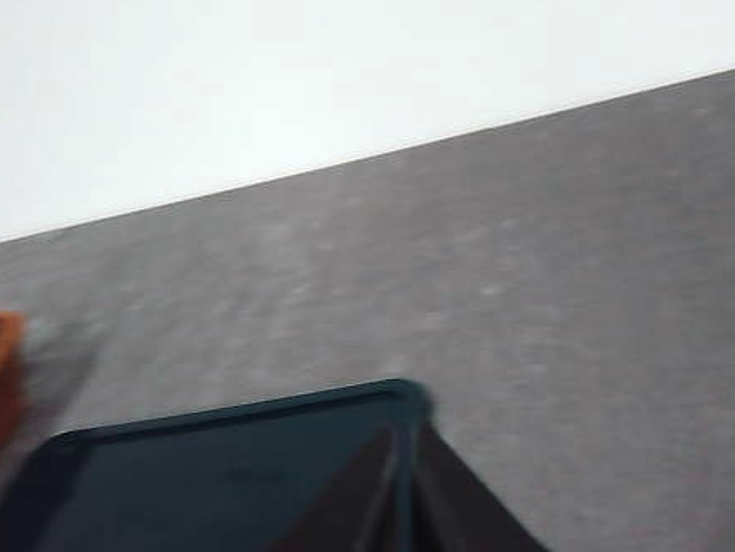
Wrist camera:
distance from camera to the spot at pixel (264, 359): 51.8 cm
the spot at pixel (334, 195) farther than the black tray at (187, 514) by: 28.8 cm
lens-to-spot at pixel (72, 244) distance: 79.6 cm
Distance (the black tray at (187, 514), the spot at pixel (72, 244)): 46.0 cm
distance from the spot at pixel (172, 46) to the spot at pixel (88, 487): 42.2 cm
